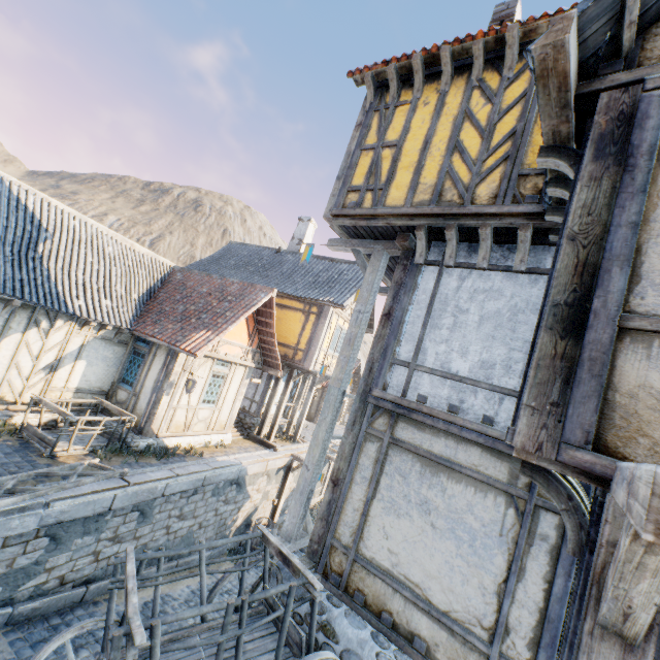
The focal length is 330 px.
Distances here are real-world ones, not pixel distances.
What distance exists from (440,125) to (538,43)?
11.2ft

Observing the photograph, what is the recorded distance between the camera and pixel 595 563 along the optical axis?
1733 mm

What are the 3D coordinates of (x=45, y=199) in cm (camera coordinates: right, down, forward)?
(-873, -401, 1014)

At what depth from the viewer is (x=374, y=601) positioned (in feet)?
15.3

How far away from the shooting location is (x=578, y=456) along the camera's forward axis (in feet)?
6.97

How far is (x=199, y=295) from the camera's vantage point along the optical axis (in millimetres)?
12477

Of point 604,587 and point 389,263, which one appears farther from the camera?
point 389,263

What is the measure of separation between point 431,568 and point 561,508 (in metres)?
2.73

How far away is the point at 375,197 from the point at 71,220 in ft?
34.3

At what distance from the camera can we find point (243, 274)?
57.2 feet

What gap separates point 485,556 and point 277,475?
38.1ft

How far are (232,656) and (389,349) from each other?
14.4ft

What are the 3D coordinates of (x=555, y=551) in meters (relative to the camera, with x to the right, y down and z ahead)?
(2.62, 2.57, 3.84)

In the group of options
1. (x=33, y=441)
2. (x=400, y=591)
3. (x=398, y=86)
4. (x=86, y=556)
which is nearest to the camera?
(x=400, y=591)

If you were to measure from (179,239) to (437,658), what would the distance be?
85.9 m

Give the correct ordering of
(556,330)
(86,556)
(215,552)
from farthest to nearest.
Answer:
(215,552), (86,556), (556,330)

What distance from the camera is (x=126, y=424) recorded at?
9.55 metres

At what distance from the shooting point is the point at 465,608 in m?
4.12

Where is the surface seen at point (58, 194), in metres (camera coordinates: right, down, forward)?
(-63.56, -31.72, 77.19)

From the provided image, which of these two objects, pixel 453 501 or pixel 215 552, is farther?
pixel 215 552

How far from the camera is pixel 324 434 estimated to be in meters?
6.03

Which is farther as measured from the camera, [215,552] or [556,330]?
[215,552]

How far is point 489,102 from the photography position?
530 cm
